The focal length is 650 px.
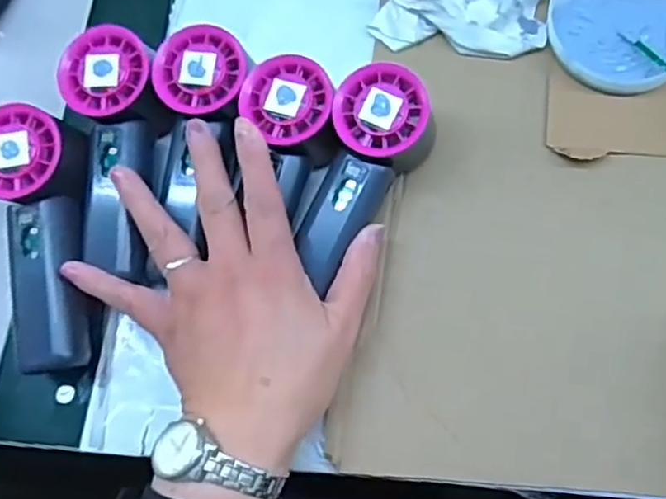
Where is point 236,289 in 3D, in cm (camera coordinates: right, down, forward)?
(-4.9, 2.1, 37.0)

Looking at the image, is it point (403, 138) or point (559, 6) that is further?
point (559, 6)

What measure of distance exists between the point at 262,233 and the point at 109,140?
12.4 cm

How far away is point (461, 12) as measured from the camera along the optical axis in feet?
1.416

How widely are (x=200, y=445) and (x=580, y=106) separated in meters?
0.303

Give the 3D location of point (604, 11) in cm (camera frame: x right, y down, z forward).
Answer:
(18.8, -16.6, 42.4)

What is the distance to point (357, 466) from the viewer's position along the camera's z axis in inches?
15.11

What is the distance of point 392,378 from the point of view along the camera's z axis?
0.399 meters

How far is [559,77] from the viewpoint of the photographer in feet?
1.381

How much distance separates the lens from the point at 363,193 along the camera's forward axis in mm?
395

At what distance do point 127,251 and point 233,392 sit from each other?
0.123 m

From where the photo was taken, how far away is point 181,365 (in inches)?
14.87

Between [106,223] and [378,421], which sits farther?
[106,223]

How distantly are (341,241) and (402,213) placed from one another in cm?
5.3

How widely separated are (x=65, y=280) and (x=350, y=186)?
0.567 ft

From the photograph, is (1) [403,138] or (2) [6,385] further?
(2) [6,385]

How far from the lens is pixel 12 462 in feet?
3.686

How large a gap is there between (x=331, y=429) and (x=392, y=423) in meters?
0.036

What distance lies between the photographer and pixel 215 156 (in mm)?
410

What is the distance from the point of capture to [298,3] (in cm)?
48.7

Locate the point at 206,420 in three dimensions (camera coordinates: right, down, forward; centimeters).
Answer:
(-5.9, 8.5, 34.8)
